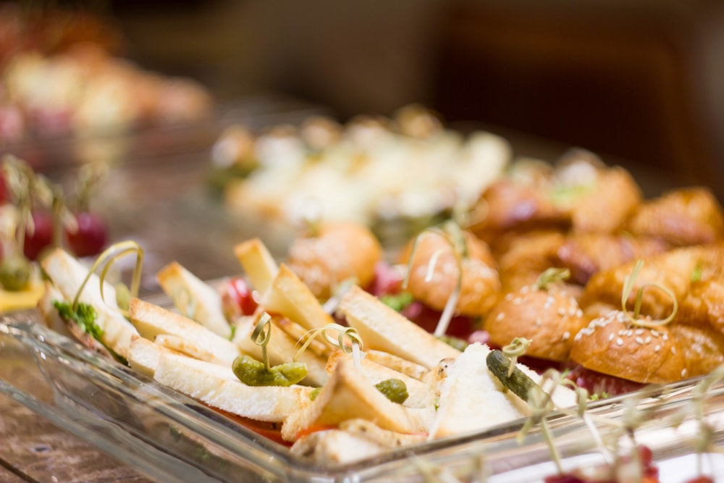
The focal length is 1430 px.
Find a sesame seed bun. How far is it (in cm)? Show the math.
Location: (630, 351)
Edges: (573, 338), (688, 366)
Apparent size = sqrt((688 - 573)^2 + (366 - 338)^2) = 118 px
Actual size: about 5.8 cm
Depth = focal length * actual size / apparent size = 1430 * 5.8 / 118 = 70.3 cm
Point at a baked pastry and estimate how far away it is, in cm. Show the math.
Location: (449, 273)
Edges: (400, 253), (497, 291)
Apparent size = sqrt((497 - 400)^2 + (291 - 253)^2) = 104 px
Actual size: about 5.9 cm
Depth = focal length * actual size / apparent size = 1430 * 5.9 / 104 = 81.1 cm
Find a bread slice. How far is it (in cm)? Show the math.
Location: (229, 389)
Edges: (156, 368), (302, 407)
Apparent size = sqrt((302 - 156)^2 + (407 - 368)^2) = 151 px
Actual size: about 6.9 cm
Depth = focal length * actual size / apparent size = 1430 * 6.9 / 151 = 65.3 cm
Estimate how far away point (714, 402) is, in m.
0.649
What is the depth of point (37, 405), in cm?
71.1
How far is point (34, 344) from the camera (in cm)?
71.4
